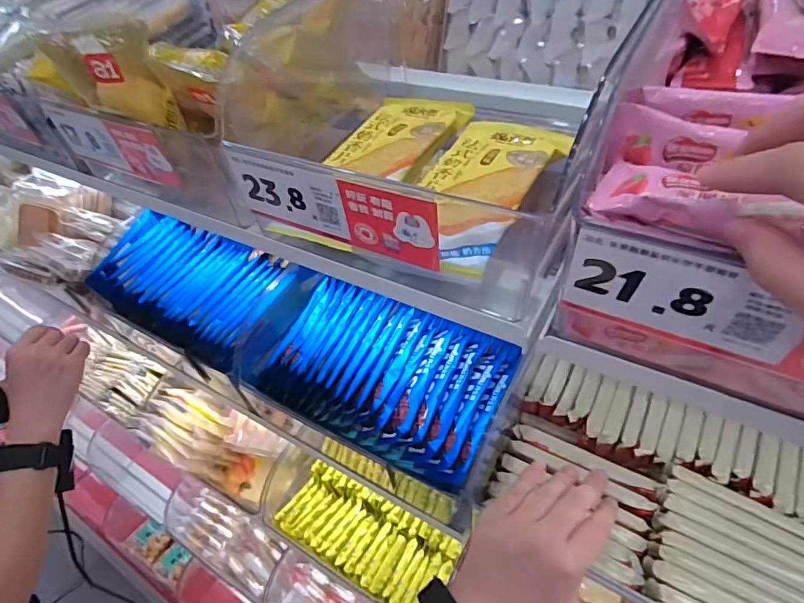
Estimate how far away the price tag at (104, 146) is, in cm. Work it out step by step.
Edges: (43, 105), (180, 186)
Actual size ≈ 14.9 cm
Size in pixels = sqrt((180 - 43)^2 + (186 - 105)^2) = 159 px
Focal length ≈ 480 px
Distance from the camera = focal length * actual size / size in pixels = 480 * 14.9 / 159 = 45.0 cm
